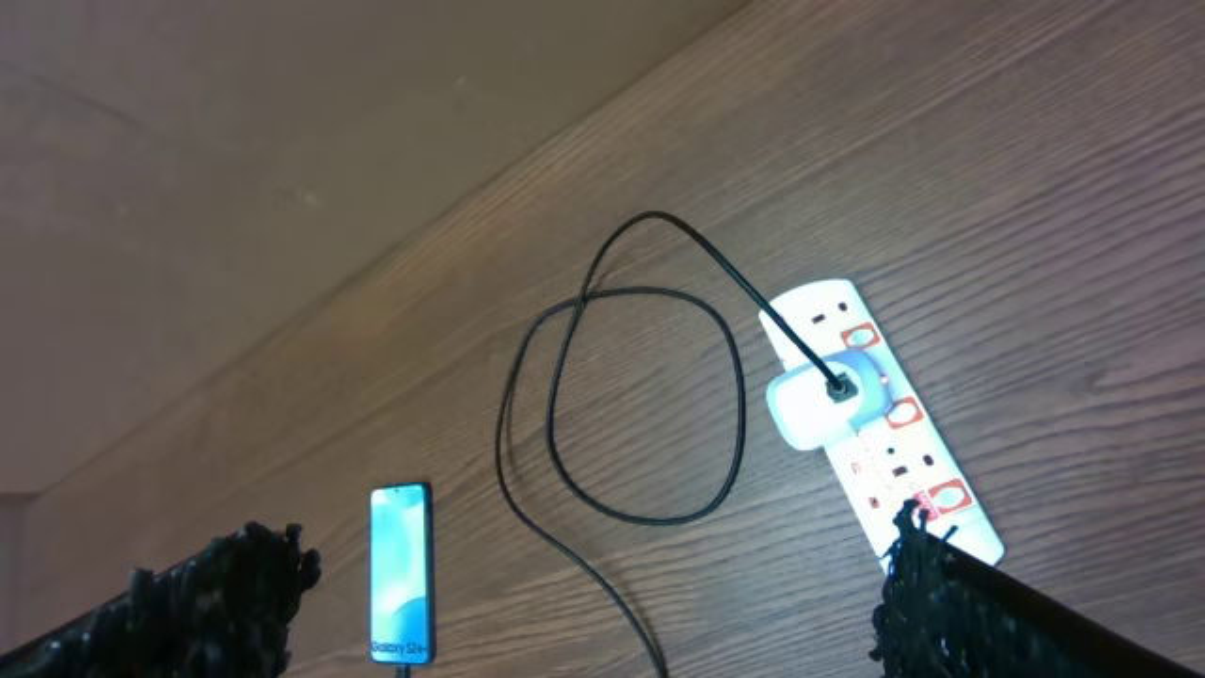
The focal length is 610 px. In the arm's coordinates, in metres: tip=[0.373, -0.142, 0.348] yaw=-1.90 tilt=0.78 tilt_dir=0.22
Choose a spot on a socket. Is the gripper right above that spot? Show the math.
Socket: pixel (885, 443)
Going straight down, the gripper lands at: (843, 494)
Error right in the image ≈ 0.027 m
Error up in the image ≈ 0.032 m
Image right, in the arm's axes = (cos(yaw), sin(yaw)) = (cos(-1.90), sin(-1.90)) = (-0.323, -0.946)
Image up, in the arm's axes = (-sin(yaw), cos(yaw)) = (0.946, -0.323)
Move = error right × image right + error up × image up = 0.027 × (-0.323, -0.946) + 0.032 × (0.946, -0.323) = (0.022, -0.036) m
Goal = tip + move = (0.373, -0.142) + (0.022, -0.036) = (0.395, -0.178) m
Length of the move = √(0.022² + (-0.036)²) = 0.042 m
Lined up (within 0.02 m)? 0.042 ≥ 0.02, so no
